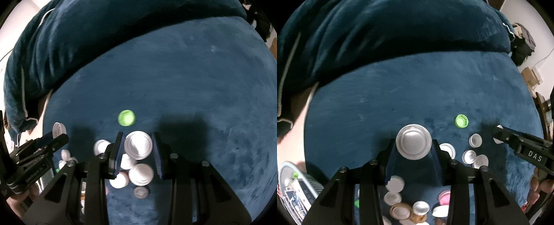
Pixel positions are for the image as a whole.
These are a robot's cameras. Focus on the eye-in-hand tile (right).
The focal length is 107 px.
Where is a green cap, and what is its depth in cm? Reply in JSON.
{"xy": [461, 121], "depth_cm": 23.7}
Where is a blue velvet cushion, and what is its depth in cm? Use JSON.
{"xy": [398, 89], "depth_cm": 25.6}
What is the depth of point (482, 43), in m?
0.324
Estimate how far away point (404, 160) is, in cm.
19.3
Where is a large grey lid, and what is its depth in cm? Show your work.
Pixel: (413, 141)
Opposite edges: (413, 124), (413, 160)
Size in pixels = 160 - 124 = 36 px
Real size ≈ 4.4 cm
Distance from the camera = focal length * real size / size in pixels = 107 * 4.4 / 36 = 13.1 cm
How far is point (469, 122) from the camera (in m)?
0.240
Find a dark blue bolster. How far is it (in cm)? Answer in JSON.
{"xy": [398, 31], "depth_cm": 21.2}
